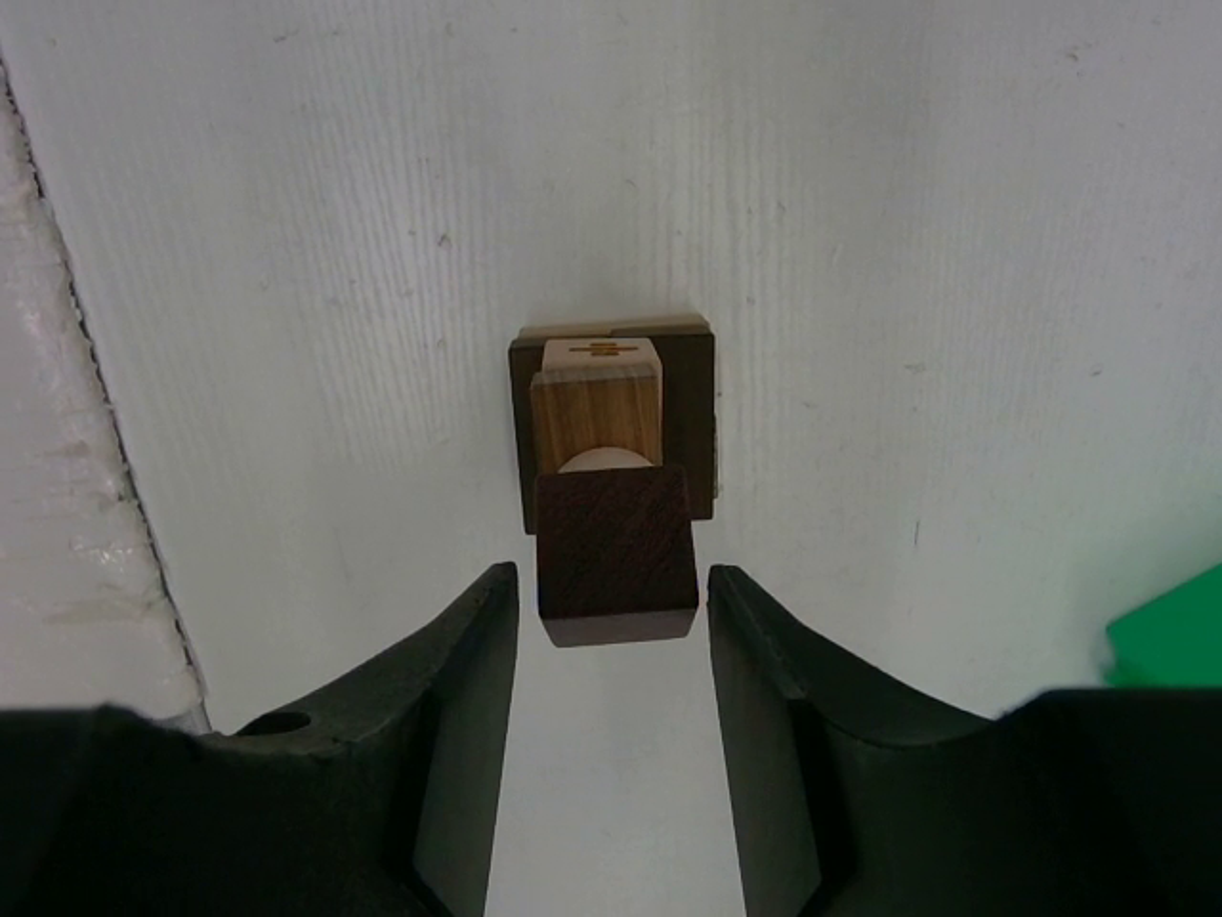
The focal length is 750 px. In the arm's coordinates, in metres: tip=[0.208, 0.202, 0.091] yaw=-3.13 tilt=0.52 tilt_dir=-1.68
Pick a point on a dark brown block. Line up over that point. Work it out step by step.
Dark brown block: at (613, 553)
Where the gripper would land: (619, 560)
Gap right in the picture: about -0.001 m
Gap up in the picture: about 0.006 m
Picture right, in the arm's axes = (cos(yaw), sin(yaw)) = (cos(-3.13), sin(-3.13)) = (-1.000, -0.012)
Picture up, in the arm's axes = (-sin(yaw), cos(yaw)) = (0.012, -1.000)
Move = gap right * picture right + gap up * picture up = -0.001 * (-1.000, -0.012) + 0.006 * (0.012, -1.000) = (0.001, -0.006) m
New position = tip + move = (0.208, 0.202) + (0.001, -0.006) = (0.209, 0.196) m
Distance to move = sqrt(0.001^2 + (-0.006)^2) = 0.006 m
Already lined up (within 0.02 m)? 0.006 < 0.02, so yes
